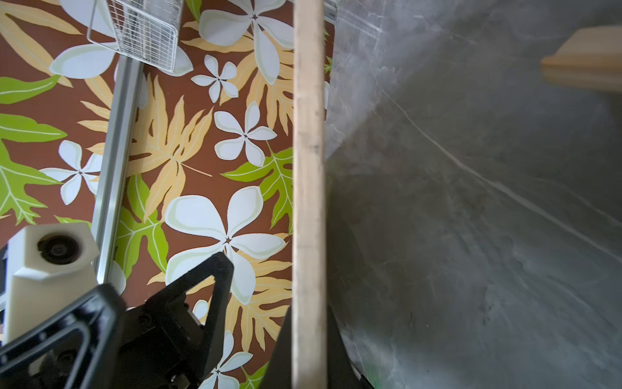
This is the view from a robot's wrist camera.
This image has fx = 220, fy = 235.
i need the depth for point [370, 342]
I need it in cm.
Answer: 31.6 centimetres
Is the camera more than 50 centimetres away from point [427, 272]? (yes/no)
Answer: no
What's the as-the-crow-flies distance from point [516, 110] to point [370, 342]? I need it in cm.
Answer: 31.2 centimetres
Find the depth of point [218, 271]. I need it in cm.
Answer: 14.6 centimetres
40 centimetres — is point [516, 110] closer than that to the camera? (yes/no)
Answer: yes
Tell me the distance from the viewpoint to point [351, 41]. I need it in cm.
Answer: 47.1 centimetres
